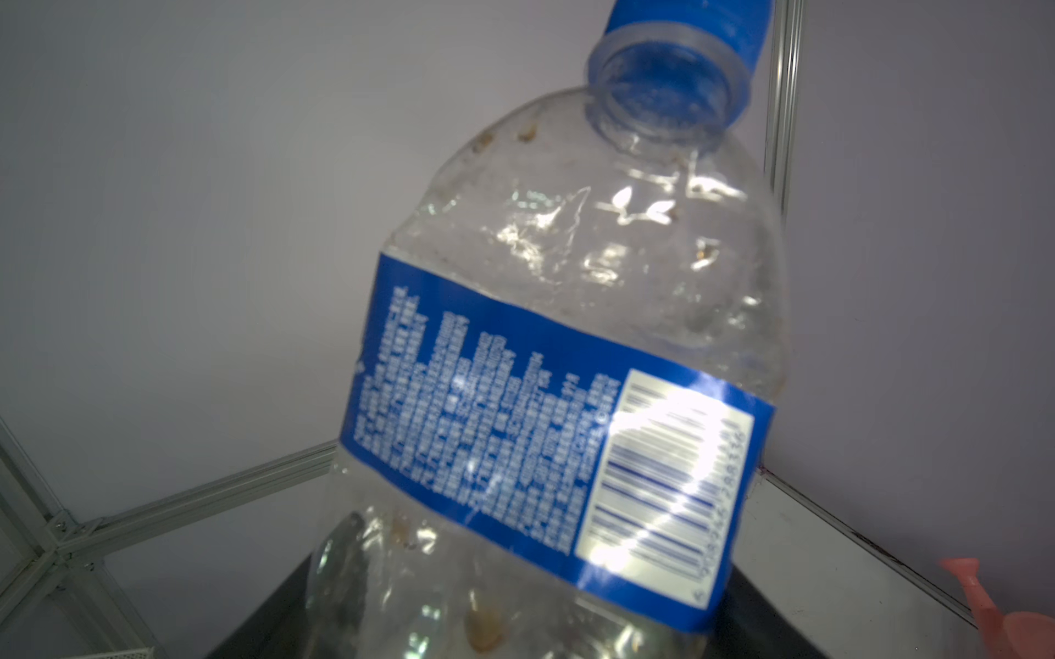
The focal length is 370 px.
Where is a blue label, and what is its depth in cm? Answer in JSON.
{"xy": [584, 449], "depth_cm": 6.6}
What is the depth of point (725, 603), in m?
0.07
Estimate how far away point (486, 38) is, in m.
0.48
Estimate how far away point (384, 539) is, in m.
0.07
